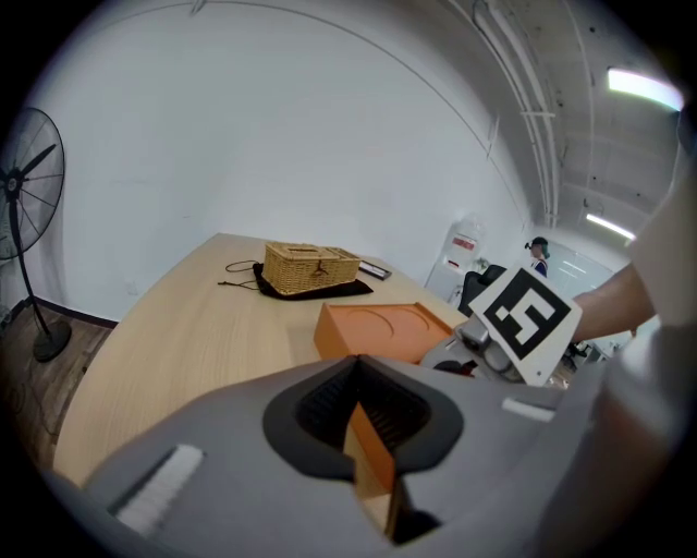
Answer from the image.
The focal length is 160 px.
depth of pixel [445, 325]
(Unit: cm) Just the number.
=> 30.9
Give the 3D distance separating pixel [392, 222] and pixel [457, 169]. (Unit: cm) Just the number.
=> 80.4
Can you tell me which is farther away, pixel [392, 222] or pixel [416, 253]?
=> pixel [416, 253]
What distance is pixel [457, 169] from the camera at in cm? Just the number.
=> 107.5
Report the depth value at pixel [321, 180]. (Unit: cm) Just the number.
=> 77.7
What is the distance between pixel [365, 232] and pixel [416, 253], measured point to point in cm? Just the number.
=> 52.9
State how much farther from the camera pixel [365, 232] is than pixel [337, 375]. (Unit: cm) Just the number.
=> 93.9
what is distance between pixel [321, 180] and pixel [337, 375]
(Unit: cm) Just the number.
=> 90.8
